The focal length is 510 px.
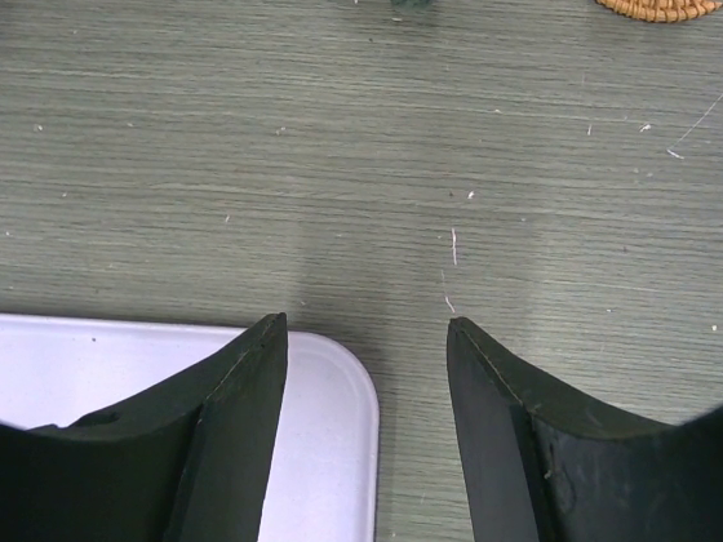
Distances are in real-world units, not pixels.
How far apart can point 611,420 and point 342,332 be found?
167 mm

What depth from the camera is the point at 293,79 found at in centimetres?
23.9

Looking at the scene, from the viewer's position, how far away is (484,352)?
10.9cm

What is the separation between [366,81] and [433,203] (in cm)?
6.6

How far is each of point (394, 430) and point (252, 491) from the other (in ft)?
0.419

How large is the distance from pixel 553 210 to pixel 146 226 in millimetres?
189

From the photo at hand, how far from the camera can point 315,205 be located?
0.235m

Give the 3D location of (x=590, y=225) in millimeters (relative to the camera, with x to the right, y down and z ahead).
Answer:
(104, -21, 228)

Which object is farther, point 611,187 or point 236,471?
point 611,187

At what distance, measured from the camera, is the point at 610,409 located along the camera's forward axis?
0.078 metres

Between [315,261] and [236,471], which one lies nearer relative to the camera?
[236,471]

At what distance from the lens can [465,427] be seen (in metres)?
0.119

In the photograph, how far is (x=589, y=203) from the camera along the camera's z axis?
0.228m

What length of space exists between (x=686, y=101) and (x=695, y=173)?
0.034 m

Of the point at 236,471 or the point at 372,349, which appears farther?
the point at 372,349

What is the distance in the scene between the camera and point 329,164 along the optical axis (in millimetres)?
236

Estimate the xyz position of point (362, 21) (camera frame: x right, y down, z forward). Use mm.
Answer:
(0, -119, 238)

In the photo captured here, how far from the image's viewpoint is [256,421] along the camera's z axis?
0.112 m

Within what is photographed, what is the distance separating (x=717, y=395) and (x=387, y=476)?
151 millimetres

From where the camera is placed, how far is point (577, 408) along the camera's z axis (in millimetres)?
78

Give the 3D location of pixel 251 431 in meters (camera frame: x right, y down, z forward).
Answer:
(-0.023, 0.034, 0.107)
